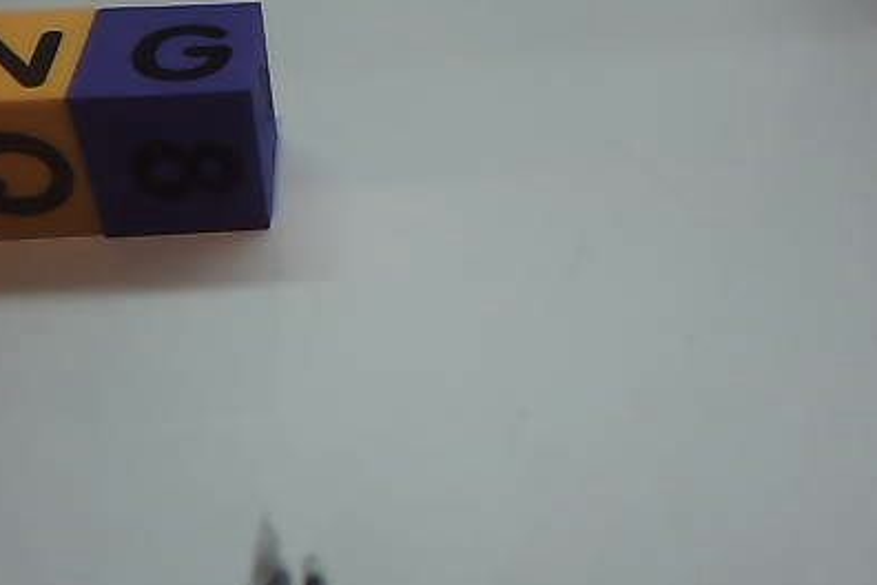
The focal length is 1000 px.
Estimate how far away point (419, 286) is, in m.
0.288
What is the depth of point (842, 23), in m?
0.398
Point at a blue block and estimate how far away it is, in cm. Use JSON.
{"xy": [169, 89], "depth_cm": 27.8}
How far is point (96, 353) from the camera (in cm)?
27.1
